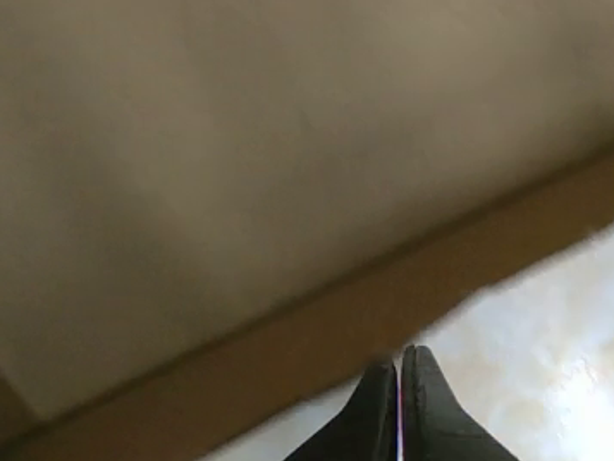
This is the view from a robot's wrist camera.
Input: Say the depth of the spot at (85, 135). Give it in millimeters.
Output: 128 mm.
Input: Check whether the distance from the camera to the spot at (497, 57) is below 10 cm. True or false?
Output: False.
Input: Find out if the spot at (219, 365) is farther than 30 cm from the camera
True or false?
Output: False.
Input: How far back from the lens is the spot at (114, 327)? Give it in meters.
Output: Estimated at 0.138 m.
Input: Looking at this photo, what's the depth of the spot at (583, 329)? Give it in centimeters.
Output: About 15.9 cm from the camera.
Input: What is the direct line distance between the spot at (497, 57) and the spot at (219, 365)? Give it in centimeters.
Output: Roughly 7.7 cm.
